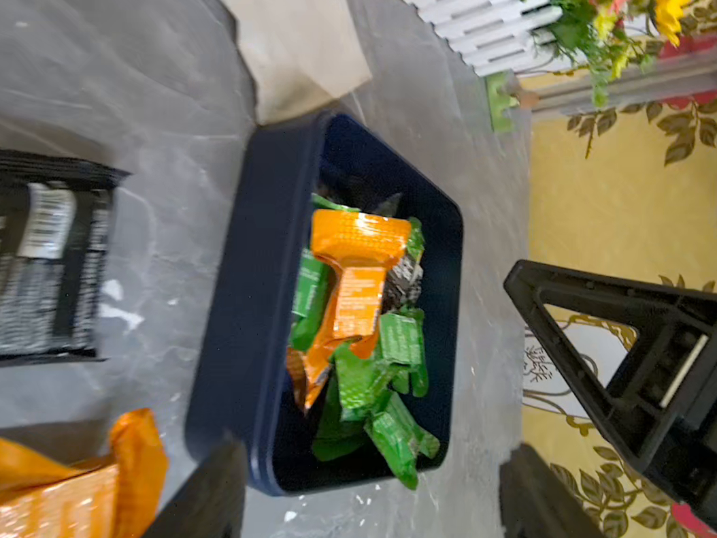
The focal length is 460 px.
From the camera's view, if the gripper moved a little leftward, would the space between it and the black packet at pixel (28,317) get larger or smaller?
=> smaller
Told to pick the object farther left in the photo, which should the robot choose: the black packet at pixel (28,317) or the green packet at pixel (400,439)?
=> the black packet
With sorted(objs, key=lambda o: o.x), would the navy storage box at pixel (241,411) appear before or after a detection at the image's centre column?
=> before
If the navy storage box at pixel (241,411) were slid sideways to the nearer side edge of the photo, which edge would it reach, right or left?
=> left
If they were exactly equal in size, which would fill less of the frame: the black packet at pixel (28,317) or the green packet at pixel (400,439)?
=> the green packet
